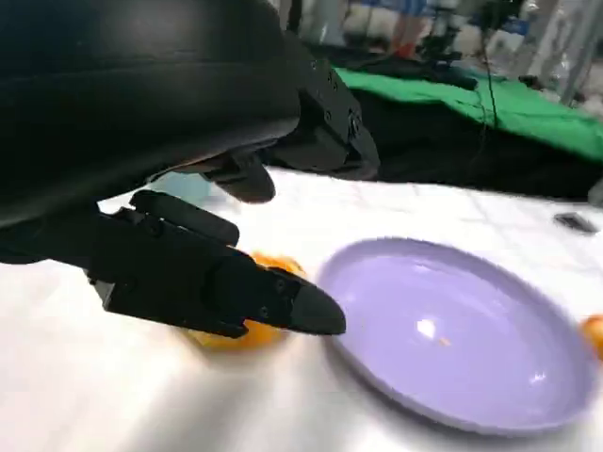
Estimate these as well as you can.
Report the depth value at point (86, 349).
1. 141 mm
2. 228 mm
2.
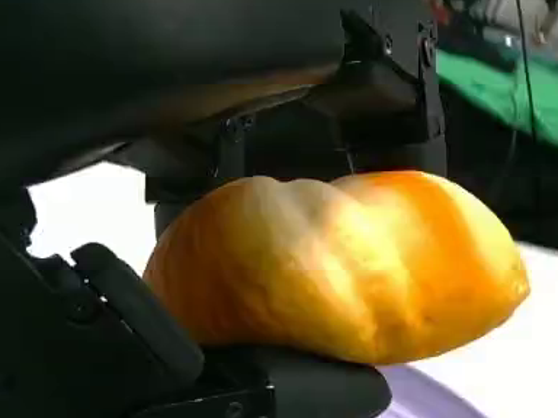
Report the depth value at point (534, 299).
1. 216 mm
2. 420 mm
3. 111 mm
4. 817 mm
2.
